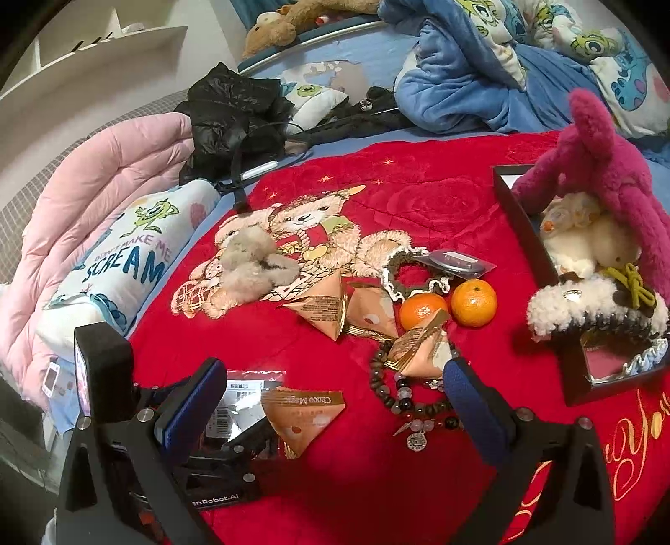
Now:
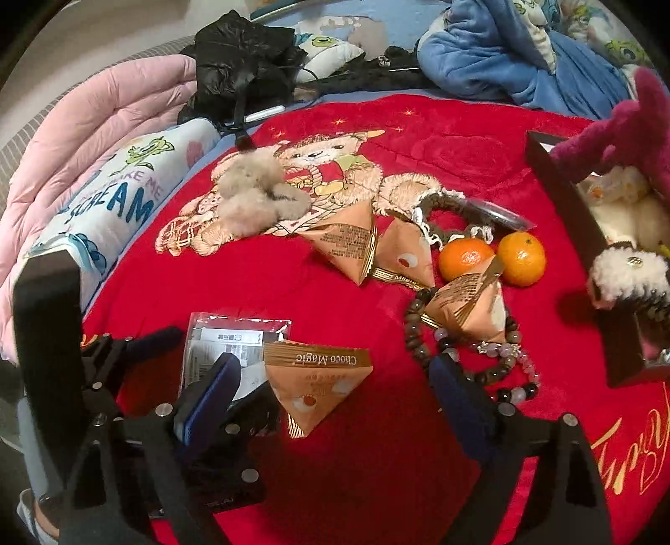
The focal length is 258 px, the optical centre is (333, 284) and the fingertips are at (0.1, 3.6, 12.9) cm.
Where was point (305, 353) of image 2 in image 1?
[290, 396]
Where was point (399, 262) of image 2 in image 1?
[365, 320]
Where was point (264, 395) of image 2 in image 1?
[264, 427]
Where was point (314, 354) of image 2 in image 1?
[297, 396]
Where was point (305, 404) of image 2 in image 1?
[293, 432]
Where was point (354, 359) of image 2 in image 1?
[329, 399]
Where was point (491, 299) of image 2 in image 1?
[433, 347]
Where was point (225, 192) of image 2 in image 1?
[226, 266]
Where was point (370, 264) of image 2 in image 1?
[342, 324]
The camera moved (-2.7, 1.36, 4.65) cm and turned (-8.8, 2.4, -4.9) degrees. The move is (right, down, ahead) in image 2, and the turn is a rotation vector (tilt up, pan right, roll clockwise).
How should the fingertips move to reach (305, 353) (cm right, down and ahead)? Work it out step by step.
Match in image 1: (290, 396)
Lens distortion: too large to triangulate
Depth ≈ 12.1 cm
Right of the camera = (x - centre x) · depth / focal length = (305 - 333) · 12.1 / 258 = -1.3 cm
Down from the camera = (y - centre y) · depth / focal length = (353 - 284) · 12.1 / 258 = 3.2 cm
Offset = (right, down, depth) - fingertips = (-1.3, 3.2, 12.1) - (0.1, 3.6, 12.9) = (-1.4, -0.4, -0.8) cm
Between the fingers? yes
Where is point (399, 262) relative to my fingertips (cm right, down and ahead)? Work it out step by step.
Match in image 1: (365, 320)
Lens distortion: small
Corrected for the turn = (365, 320) rotated by (8.8, -2.4, 4.9) degrees = (352, 282)
Parallax in x = 352 - 399 = -47 px
Pixels from centre = 352 - 333 = 19 px
Depth = (focal length · move right - pixels from centre · move ahead) / parallax = (258 · (-2.7) - 19 · 4.65) / (-47) = (-696.6 - 88.35) / (-47) = -784.95 / (-47) = 16.7 cm
Right of the camera = (x - centre x) · depth / focal length = (399 - 333) · 16.7 / 258 = 4.3 cm
Down from the camera = (y - centre y) · depth / focal length = (262 - 284) · 16.7 / 258 = -1.4 cm
Offset = (right, down, depth) - fingertips = (4.3, -1.4, 16.7) - (0.1, 3.6, 12.9) = (4.2, -5.0, 3.8) cm
Between the fingers? no
